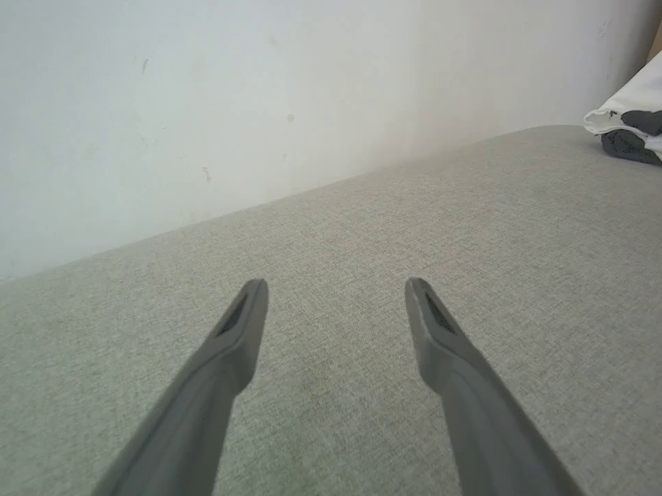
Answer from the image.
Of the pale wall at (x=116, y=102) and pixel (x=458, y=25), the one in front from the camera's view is the pale wall at (x=116, y=102).
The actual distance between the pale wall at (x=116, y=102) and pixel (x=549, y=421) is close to 44.0 cm.
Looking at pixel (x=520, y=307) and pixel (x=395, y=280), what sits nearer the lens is pixel (x=520, y=307).
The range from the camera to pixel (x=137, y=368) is 16.4 cm.
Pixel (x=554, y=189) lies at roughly 25.6 cm from the camera.
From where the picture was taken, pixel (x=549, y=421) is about 11.6 cm away.
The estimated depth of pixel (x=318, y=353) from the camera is 15.4 cm.
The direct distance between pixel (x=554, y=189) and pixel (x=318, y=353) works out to 23.0 cm.
